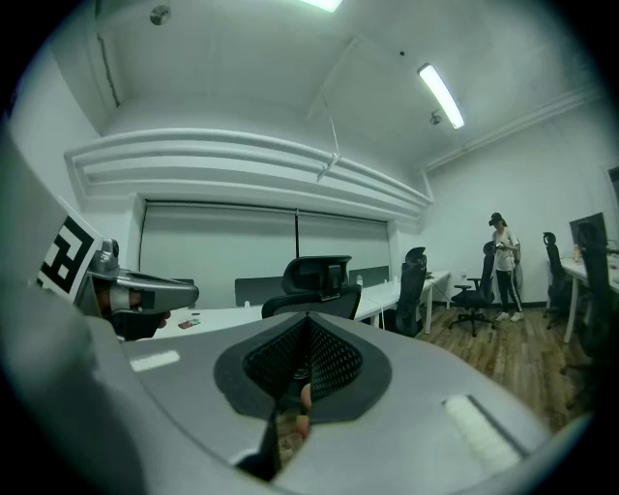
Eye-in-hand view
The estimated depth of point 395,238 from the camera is 2.3 m.
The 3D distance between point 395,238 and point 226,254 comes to 2.5 m.
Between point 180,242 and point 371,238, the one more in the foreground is point 180,242.
